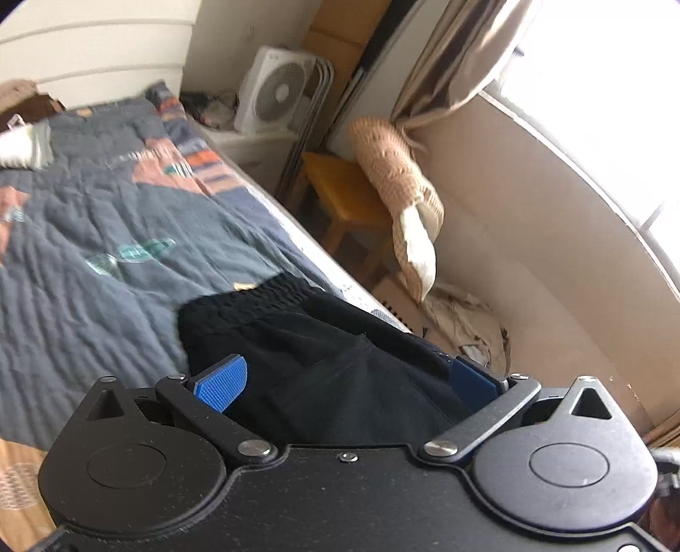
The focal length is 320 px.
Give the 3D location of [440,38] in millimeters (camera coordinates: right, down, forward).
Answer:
(283, -737, 731)

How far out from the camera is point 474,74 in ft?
2.34

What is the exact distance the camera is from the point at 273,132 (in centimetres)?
100.4

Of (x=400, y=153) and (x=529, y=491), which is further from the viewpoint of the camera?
(x=400, y=153)

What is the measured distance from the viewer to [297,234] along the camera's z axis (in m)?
0.66

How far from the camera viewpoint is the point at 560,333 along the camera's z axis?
960 mm

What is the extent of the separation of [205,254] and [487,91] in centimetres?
100.9

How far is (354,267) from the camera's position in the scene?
1.08 m

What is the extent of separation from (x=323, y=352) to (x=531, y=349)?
1.09 metres

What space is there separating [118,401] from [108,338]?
36.7cm

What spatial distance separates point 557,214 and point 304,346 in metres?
0.98

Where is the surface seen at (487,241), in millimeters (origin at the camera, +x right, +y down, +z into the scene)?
(488, -131, 1032)

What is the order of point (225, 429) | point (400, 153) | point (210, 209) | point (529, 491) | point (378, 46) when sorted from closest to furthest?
point (529, 491), point (225, 429), point (210, 209), point (400, 153), point (378, 46)

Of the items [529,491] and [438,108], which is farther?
[438,108]

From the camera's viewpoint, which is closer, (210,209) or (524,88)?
(210,209)

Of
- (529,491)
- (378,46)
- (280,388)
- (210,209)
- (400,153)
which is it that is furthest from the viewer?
(378,46)

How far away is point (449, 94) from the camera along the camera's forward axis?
30.55 inches

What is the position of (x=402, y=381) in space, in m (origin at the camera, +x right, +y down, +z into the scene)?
(0.046, 0.087, 0.257)

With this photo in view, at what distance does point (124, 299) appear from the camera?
1.231ft

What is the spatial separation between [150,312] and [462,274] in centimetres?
101.8

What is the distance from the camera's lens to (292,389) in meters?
0.22

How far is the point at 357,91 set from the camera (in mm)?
1036

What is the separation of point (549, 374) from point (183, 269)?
1261 mm
